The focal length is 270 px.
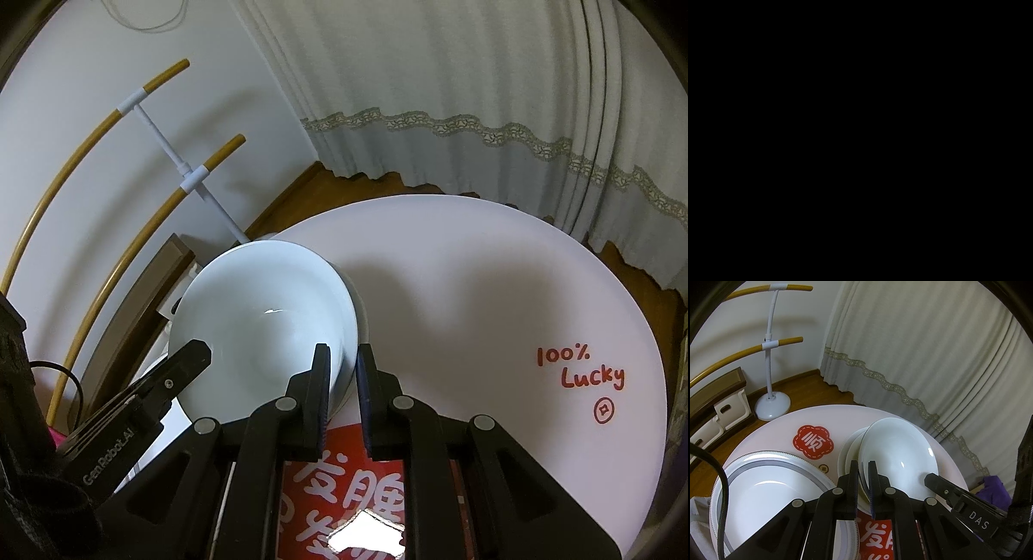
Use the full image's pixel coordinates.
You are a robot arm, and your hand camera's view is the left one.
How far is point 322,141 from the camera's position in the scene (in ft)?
4.311

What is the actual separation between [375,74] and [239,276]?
3.430 feet

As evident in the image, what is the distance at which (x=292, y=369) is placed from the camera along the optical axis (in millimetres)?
171

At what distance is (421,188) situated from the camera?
121.0cm

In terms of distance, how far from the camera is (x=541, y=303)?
161 mm

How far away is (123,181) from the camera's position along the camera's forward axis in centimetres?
85.4

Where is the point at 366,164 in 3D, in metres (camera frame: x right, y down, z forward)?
(0.147, -0.647, 1.301)

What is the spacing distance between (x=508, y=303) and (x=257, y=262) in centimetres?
18.4

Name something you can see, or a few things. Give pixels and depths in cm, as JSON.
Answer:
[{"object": "round white table", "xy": [473, 276], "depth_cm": 19.7}]

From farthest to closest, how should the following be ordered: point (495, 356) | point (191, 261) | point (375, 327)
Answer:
point (191, 261)
point (375, 327)
point (495, 356)

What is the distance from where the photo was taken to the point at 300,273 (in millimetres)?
153

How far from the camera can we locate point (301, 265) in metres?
0.149

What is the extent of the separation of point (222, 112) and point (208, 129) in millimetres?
118

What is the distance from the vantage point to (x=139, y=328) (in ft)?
3.083

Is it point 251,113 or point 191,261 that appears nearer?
point 191,261

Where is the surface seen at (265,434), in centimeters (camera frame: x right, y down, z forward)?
(-2.0, 4.1, 6.3)

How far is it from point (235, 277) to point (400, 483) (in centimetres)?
17.5

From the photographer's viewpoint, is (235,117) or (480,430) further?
(235,117)
